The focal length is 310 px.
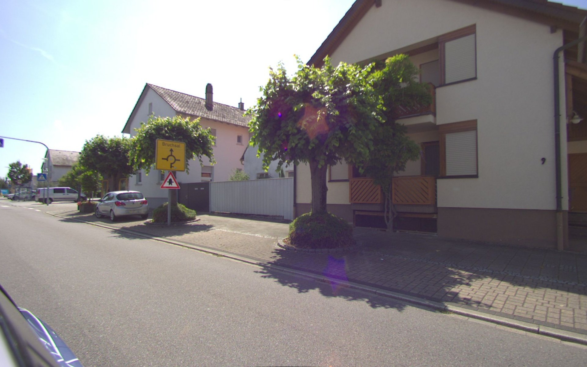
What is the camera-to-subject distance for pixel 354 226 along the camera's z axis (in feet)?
27.5

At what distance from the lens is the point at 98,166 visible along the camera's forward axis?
18.1 metres

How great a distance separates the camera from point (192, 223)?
1346cm

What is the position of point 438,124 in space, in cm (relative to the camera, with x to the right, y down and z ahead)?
(501, -187, 1018)

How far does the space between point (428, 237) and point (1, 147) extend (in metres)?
37.7

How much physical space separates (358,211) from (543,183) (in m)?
5.43

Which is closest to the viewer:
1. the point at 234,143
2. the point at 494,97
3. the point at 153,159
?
the point at 494,97

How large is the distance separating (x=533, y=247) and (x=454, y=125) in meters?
3.81

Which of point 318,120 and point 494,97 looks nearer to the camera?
point 318,120

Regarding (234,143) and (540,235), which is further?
(234,143)

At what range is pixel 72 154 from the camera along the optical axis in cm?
7552

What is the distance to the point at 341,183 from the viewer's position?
1181 centimetres

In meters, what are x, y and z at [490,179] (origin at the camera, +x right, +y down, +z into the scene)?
(5.63, -0.08, 8.54)

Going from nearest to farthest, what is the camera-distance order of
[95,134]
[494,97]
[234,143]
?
[494,97] < [95,134] < [234,143]

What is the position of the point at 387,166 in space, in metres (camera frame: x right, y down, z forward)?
(3.25, -0.51, 10.06)

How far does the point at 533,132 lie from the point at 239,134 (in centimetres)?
2057

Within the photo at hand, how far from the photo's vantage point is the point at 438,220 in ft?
34.7

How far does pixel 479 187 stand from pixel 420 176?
2.37 meters

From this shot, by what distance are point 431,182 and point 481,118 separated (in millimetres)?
2211

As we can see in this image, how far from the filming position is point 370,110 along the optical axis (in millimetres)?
7140

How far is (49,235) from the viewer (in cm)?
1005

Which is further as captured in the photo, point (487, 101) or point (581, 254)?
point (487, 101)

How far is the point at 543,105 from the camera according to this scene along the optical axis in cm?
782
